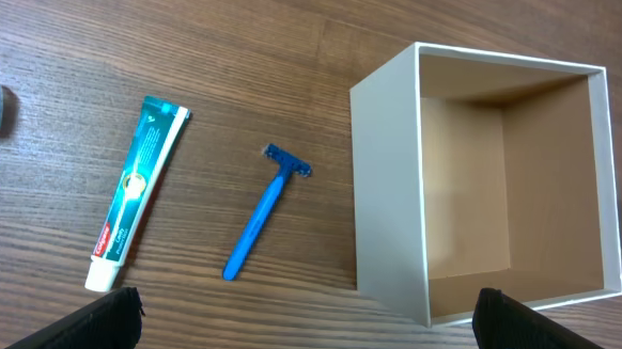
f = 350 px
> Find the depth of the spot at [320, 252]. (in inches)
Looks like 11.8 inches.
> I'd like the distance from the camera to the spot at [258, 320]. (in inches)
That's 10.9 inches.
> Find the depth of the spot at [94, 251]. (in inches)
About 9.2 inches from the camera.
